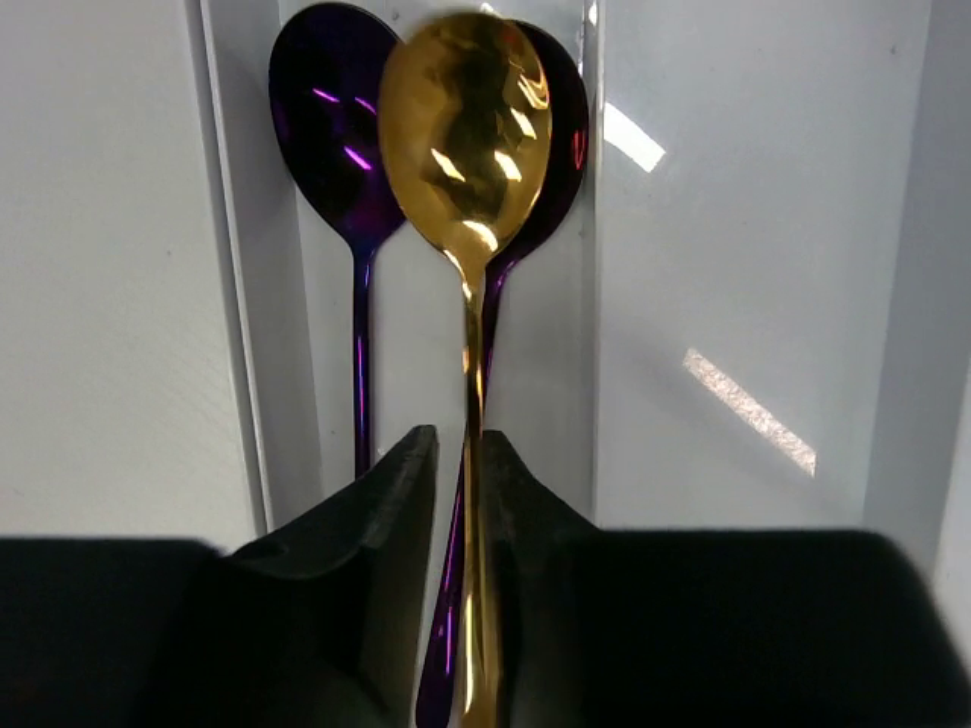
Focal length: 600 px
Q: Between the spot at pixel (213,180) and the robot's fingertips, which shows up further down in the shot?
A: the robot's fingertips
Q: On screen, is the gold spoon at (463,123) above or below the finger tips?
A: above
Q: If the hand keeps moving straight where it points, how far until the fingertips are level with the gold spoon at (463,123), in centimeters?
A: around 4.1 centimeters
